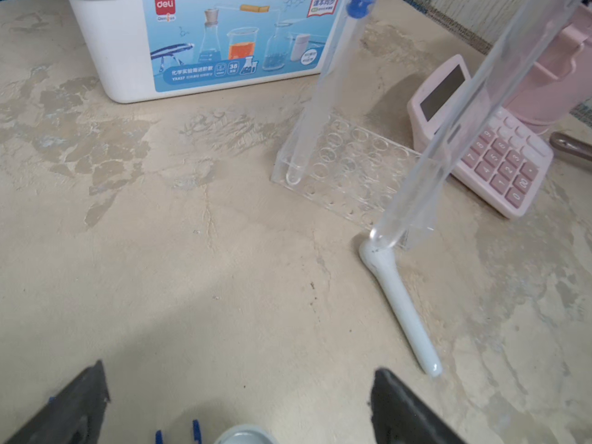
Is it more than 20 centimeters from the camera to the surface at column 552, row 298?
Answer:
Yes
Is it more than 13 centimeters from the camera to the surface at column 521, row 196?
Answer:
Yes
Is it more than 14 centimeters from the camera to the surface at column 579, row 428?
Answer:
Yes
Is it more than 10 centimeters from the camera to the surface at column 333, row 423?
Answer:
Yes
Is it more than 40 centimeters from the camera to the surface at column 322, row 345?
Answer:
No
